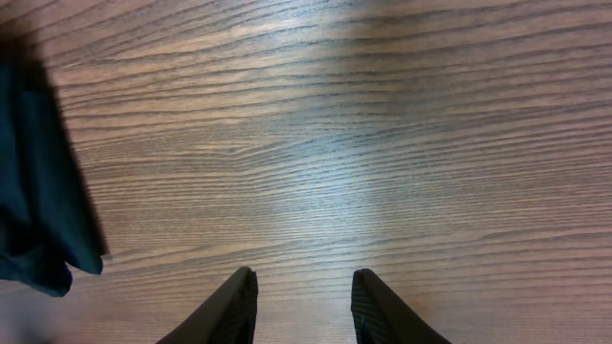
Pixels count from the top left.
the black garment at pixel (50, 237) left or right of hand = left
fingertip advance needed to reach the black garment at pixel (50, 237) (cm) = 14.7
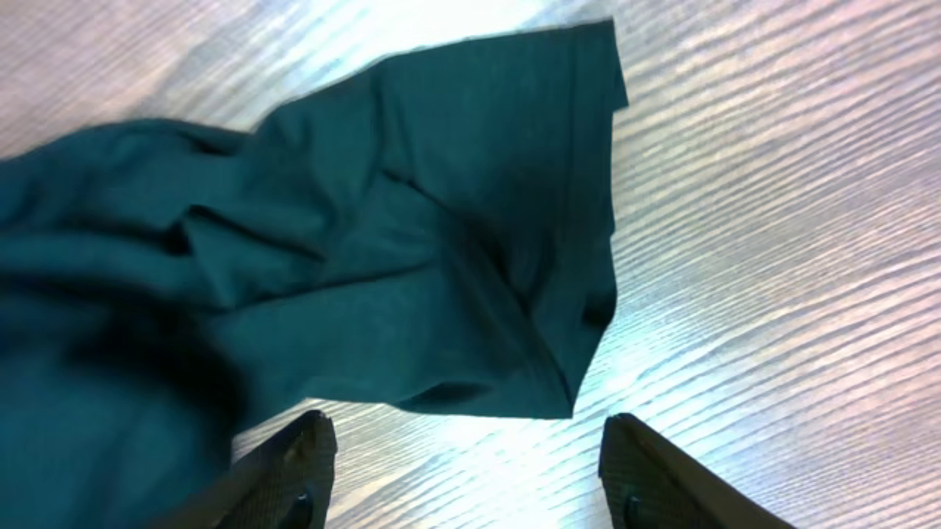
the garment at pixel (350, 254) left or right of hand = left
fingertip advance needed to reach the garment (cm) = 18.4
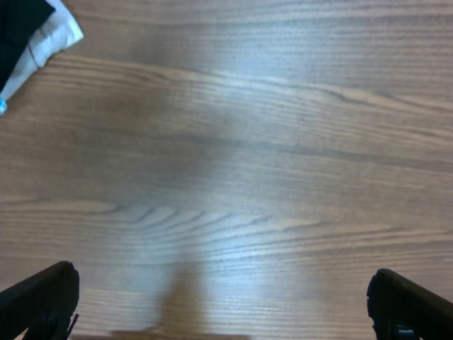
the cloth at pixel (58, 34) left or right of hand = left
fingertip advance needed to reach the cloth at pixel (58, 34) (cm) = 24.6
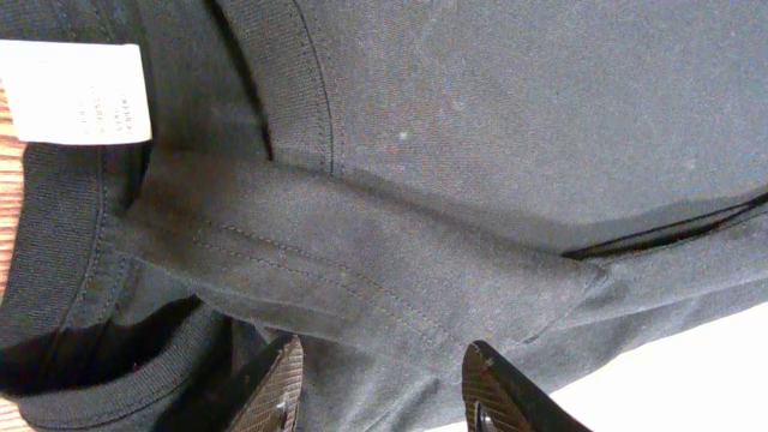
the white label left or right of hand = left
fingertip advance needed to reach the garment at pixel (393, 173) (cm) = 6.6
